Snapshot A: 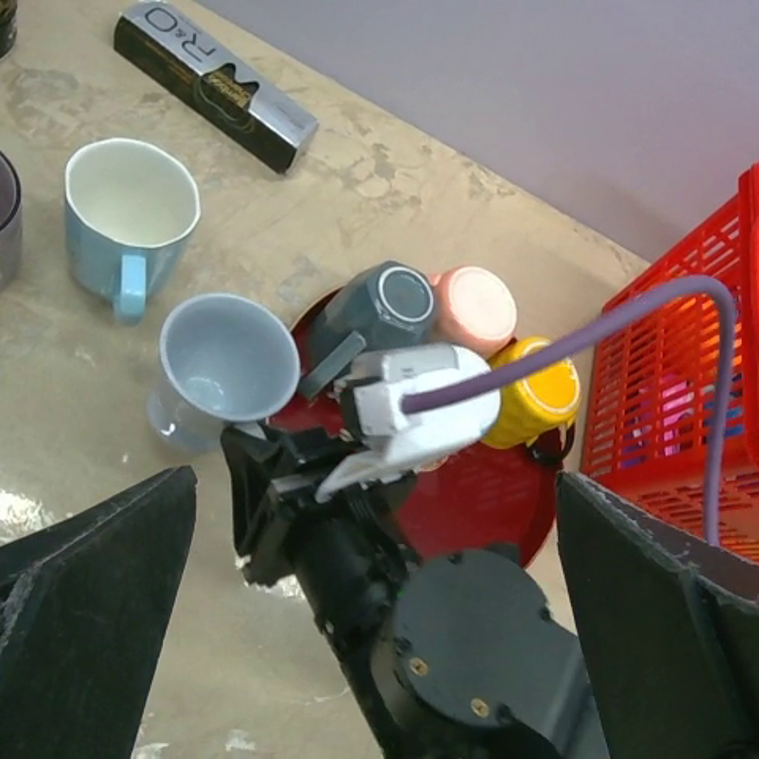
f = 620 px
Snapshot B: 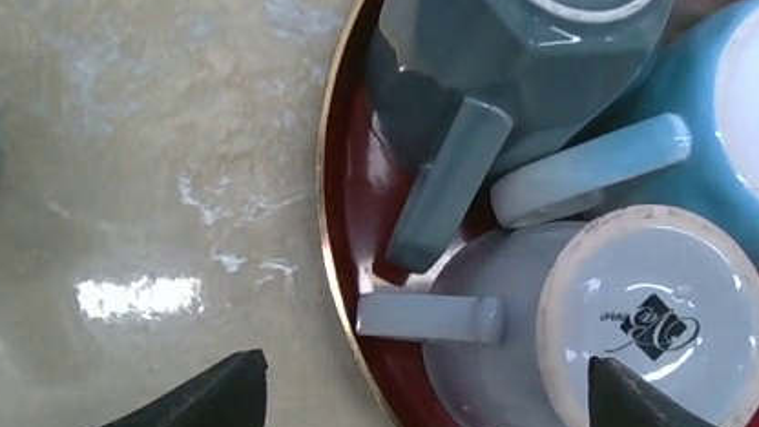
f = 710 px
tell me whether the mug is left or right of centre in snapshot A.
left

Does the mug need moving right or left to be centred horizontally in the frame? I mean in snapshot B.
left

